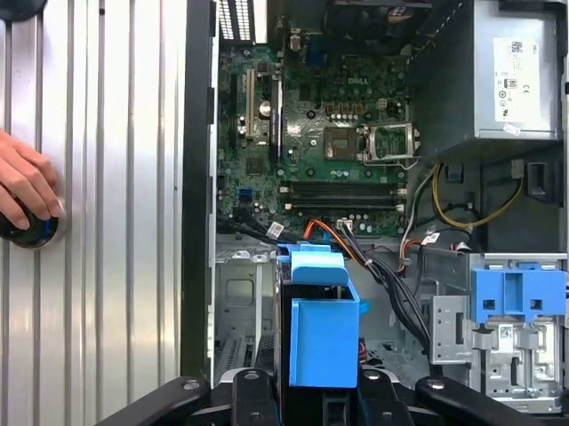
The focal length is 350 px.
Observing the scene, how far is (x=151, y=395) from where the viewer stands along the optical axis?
10.0cm

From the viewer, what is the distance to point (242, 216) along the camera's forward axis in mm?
400

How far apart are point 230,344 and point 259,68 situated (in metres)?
0.348

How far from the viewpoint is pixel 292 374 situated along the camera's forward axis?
103mm

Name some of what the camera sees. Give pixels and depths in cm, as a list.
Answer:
- metal drive cage [452,330]: 30.9 cm

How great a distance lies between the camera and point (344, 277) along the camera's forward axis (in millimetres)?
109

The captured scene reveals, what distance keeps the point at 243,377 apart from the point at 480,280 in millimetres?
267

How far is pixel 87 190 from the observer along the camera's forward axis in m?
0.459

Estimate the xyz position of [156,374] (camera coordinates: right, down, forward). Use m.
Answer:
(-0.164, 0.207, 0.458)

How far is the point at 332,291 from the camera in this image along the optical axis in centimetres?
11.2

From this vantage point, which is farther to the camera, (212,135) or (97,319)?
(97,319)

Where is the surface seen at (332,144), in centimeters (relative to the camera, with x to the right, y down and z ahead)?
(6.5, -9.4, 45.4)

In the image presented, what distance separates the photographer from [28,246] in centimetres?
43.1

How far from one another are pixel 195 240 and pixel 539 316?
309mm

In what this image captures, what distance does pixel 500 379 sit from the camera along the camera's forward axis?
31.2 centimetres

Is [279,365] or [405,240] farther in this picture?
[405,240]

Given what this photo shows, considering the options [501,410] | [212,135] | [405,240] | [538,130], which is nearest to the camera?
[501,410]

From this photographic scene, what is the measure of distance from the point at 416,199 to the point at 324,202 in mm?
121
